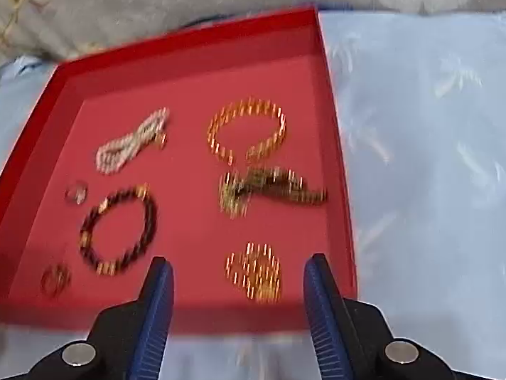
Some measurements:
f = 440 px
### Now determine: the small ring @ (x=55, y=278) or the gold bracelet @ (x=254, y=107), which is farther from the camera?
the gold bracelet

